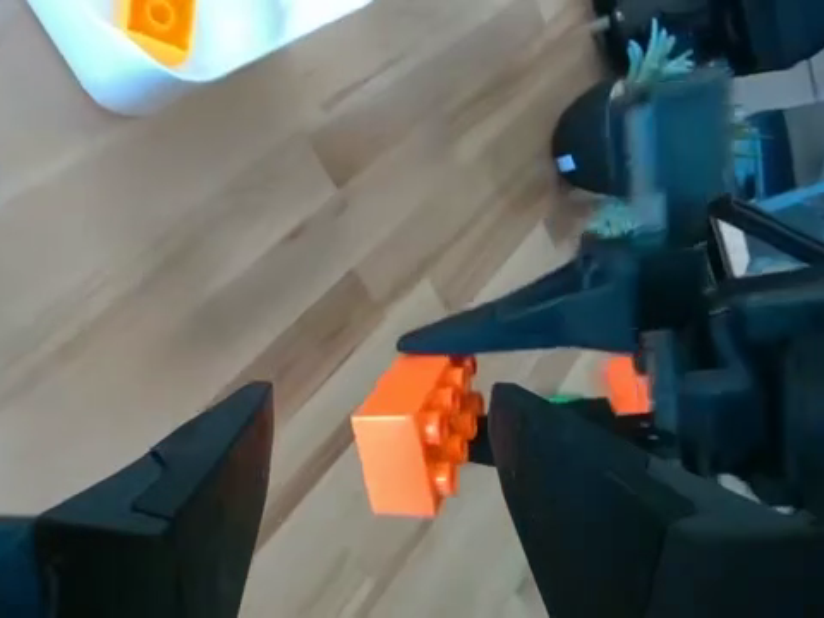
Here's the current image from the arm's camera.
delta to the block (gripper frame) (m)	0.013 right, 0.039 down, 0.052 forward
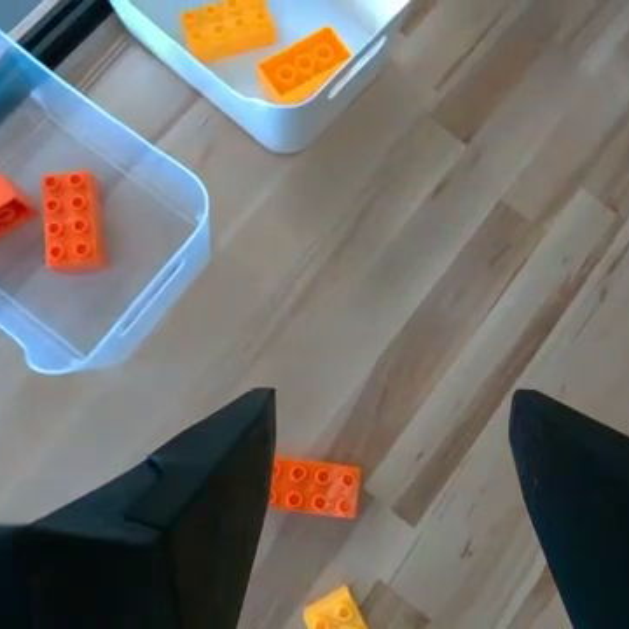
delta to the red-orange brick (gripper frame) (m)	0.034 left, 0.164 down, 0.201 forward
